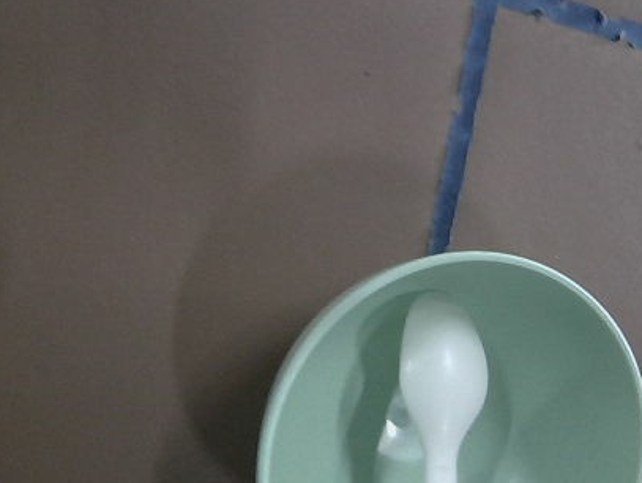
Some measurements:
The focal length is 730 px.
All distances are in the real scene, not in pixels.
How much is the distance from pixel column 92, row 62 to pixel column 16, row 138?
Just about 0.035 m.

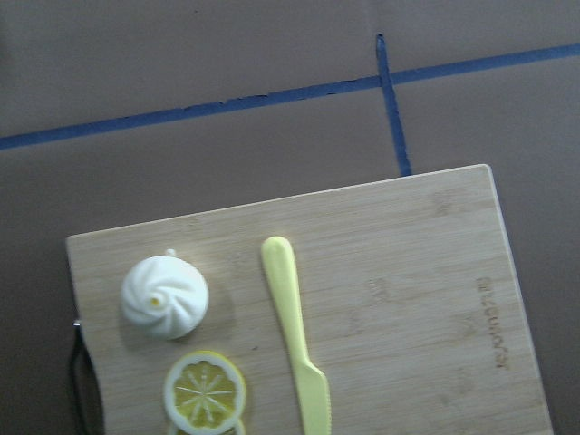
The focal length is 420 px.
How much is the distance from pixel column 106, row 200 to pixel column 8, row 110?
Just about 0.111 m.

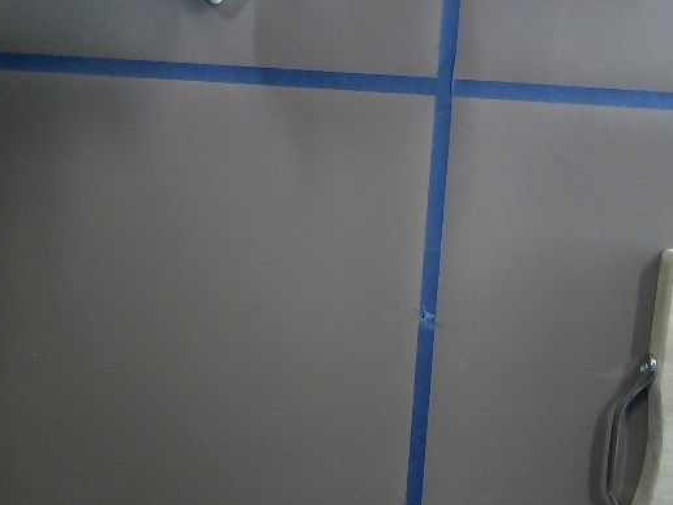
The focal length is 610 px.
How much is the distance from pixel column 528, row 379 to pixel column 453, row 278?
Just about 0.077 m.

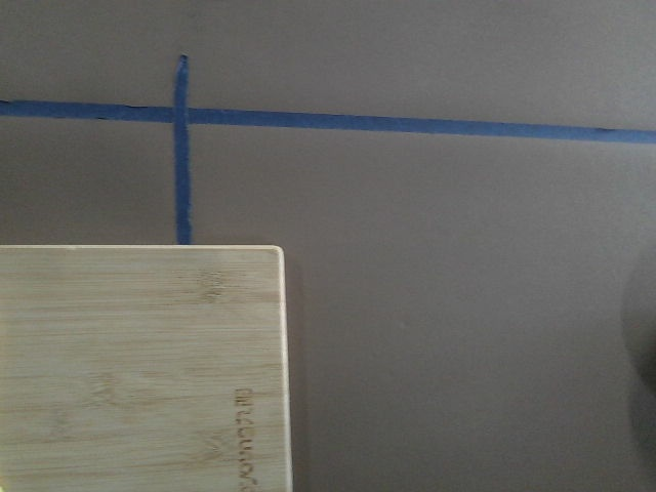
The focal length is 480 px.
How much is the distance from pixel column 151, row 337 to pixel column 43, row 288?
Just about 0.066 m.

